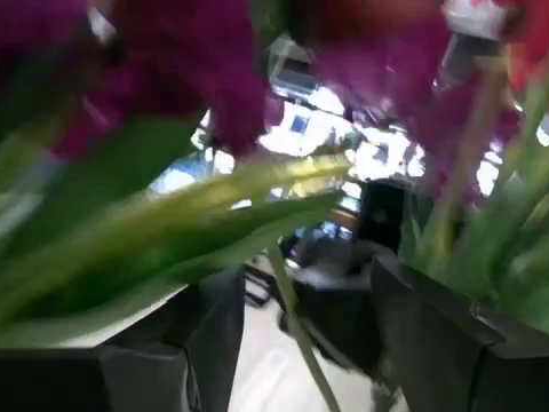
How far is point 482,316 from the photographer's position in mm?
68

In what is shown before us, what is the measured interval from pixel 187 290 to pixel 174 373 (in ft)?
0.097

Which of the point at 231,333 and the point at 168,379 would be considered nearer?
the point at 168,379

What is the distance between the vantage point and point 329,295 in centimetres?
15.0

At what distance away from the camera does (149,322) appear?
0.067m

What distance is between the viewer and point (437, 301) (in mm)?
74

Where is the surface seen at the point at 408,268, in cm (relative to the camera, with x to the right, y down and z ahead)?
(3.4, 1.6, 9.4)

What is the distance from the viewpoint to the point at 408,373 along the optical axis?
0.082m

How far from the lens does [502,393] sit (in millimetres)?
53

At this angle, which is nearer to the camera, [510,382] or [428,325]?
[510,382]

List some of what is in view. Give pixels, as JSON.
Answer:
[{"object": "thin green stem", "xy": [293, 326]}]

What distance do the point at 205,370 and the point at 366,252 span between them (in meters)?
0.165

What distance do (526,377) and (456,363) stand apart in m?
0.016

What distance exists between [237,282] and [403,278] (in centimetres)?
4.0

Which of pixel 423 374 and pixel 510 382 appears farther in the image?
pixel 423 374

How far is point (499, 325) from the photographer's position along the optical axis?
0.065 m

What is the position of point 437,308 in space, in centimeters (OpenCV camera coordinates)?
(3.1, 2.0, 7.1)

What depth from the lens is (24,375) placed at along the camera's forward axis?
0.116 ft
